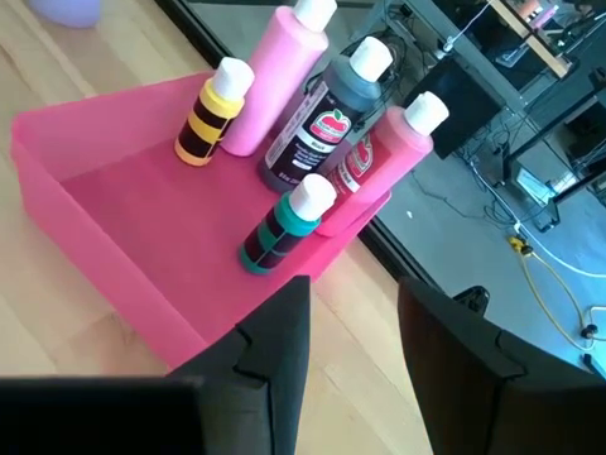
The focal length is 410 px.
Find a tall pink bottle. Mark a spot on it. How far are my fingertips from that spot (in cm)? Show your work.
Where the fingertips would meet: at (360, 294), depth ≈ 10.9 cm
Tall pink bottle: at (292, 46), depth ≈ 31.7 cm
Ahead = object depth − fingertip depth = 31.7 − 10.9 = 20.8 cm
Right of the fingertips ≈ -3.2 cm
Down from the fingertips ≈ -15.6 cm
Straight-line distance = √(ahead² + right² + down²) = √(20.8² + (-3.2)² + (-15.6)²) = 26.2 cm
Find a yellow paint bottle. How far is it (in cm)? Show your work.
Position in the image: (219, 103)
Edges: (196, 101), (231, 121)
Span in pixels = √((231 − 196)² + (121 − 101)²) = 40 px
True span ≈ 3.1 cm
Distance = focal length × true span ÷ span in pixels = 410 × 3.1 ÷ 40 = 31.8 cm
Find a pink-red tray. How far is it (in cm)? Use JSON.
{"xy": [149, 219], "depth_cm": 31.3}
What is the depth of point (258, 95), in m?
0.35
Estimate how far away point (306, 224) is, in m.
0.29
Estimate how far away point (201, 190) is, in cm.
35.7
